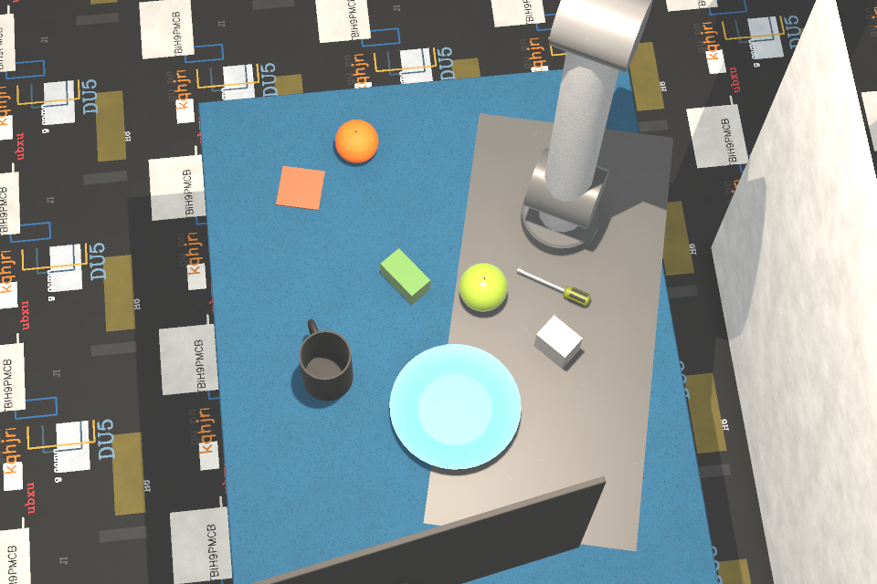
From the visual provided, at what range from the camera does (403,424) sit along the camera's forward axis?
2.634 meters

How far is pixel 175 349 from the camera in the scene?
3.624 metres

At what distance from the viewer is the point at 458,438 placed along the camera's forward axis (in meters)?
2.639

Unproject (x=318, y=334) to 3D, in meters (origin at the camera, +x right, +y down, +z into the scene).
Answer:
(-0.180, 0.064, 2.598)

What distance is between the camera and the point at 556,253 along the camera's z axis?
2748 mm

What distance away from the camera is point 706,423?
3588 millimetres

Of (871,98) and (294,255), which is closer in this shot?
(294,255)

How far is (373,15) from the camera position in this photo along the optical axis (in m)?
3.927

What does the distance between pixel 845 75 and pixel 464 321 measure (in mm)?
706

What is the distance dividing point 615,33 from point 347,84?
1.766 metres

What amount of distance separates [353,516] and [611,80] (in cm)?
77.5

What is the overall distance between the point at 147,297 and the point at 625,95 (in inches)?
49.89

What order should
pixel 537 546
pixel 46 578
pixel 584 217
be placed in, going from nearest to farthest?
pixel 537 546 < pixel 584 217 < pixel 46 578

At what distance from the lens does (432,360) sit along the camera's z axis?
267.3 centimetres

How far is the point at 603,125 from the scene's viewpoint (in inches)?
95.30

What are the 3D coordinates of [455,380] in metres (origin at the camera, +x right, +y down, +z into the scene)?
(0.026, 0.136, 2.674)

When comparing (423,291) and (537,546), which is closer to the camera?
(537,546)
